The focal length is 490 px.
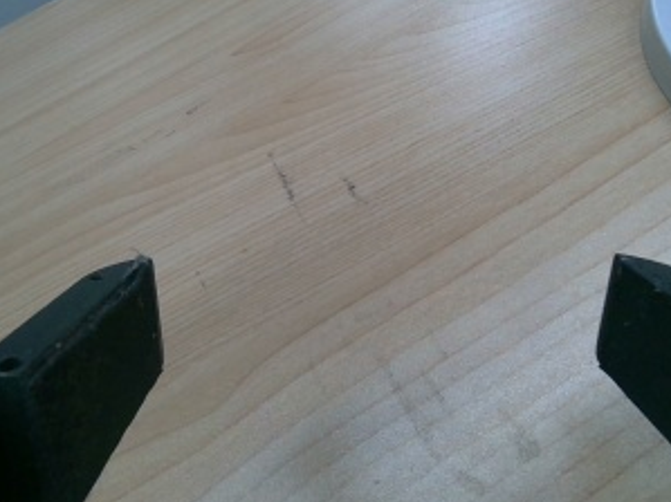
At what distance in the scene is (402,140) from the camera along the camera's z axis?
0.191 meters

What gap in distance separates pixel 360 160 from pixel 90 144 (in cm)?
14.5

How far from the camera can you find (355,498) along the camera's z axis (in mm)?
129

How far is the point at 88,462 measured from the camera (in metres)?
0.072

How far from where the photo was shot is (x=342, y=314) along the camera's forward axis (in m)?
0.158

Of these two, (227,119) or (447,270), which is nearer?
(447,270)

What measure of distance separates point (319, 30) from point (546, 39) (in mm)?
107

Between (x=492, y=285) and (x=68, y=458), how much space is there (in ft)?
0.395

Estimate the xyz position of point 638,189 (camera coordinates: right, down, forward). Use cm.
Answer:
(9.5, -1.9, 15.4)

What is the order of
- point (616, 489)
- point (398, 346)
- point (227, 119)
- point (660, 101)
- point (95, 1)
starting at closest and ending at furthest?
point (616, 489) → point (398, 346) → point (660, 101) → point (227, 119) → point (95, 1)

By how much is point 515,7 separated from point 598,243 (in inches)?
4.86

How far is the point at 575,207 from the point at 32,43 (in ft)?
1.152

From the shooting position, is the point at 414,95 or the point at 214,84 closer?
the point at 414,95

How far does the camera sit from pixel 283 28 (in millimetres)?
253

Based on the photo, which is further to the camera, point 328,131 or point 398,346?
point 328,131

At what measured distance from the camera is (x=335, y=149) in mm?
197

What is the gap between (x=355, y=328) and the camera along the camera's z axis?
0.506ft

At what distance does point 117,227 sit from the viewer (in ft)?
0.677

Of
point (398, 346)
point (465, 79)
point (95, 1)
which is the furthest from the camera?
point (95, 1)

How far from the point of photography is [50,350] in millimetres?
64

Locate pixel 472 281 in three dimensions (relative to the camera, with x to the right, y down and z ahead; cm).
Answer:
(4.3, 0.9, 15.3)

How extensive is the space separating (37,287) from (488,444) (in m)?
0.183

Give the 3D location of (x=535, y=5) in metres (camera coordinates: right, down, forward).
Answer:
(0.086, -0.107, 0.211)
